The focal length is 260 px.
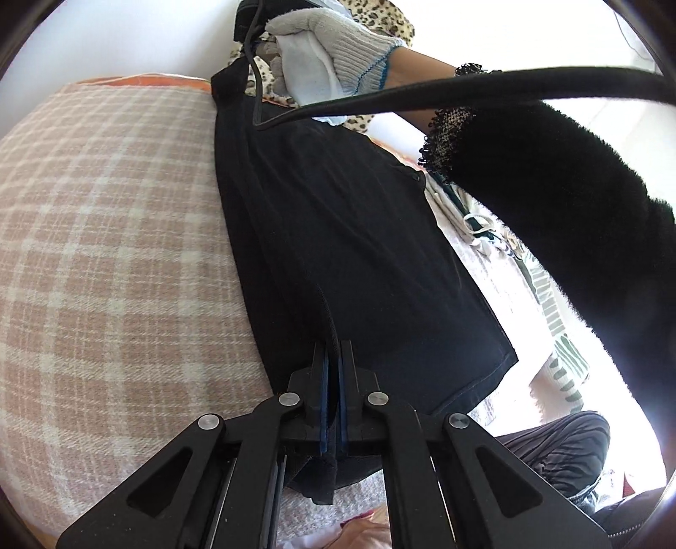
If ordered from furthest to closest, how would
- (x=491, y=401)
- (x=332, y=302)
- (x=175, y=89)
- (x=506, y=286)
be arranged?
(x=506, y=286) → (x=175, y=89) → (x=491, y=401) → (x=332, y=302)

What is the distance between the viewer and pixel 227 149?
23.4cm

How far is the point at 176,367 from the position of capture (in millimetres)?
117

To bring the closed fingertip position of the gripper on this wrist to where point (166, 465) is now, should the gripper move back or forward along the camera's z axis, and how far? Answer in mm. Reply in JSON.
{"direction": "back", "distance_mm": 87}

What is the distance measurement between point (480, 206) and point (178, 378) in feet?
1.946

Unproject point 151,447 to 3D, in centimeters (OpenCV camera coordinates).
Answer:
(-9.0, 8.3, 8.5)

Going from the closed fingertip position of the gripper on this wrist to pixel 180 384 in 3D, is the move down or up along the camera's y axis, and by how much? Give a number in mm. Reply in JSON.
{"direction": "down", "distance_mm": 21}

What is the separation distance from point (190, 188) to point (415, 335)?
0.238m

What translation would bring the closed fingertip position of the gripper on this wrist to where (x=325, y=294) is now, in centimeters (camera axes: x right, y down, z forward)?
(-0.5, -2.4, 6.4)

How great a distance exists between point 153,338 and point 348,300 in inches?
5.61

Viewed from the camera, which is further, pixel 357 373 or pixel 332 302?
pixel 332 302

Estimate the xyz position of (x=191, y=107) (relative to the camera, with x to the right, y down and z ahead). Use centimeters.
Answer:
(-20.7, -25.3, 27.6)

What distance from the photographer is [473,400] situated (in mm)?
217

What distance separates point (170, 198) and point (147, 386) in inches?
5.81

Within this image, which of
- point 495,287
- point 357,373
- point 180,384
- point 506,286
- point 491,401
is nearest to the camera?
point 357,373

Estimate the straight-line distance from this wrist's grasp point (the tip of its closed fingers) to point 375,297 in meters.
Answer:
0.100

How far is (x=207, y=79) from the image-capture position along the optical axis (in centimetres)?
37.5

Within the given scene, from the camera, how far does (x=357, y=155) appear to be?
1.344 feet

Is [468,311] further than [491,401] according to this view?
Yes

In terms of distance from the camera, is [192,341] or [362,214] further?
[362,214]

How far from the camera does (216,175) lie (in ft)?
0.714

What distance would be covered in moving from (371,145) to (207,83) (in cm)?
36.7

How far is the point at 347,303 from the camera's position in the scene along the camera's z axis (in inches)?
7.95

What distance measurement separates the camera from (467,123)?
4.08 inches

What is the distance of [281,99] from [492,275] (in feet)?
1.840

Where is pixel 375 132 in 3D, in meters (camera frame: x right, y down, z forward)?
(0.123, -0.424, 0.657)

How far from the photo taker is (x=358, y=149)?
1.416 feet
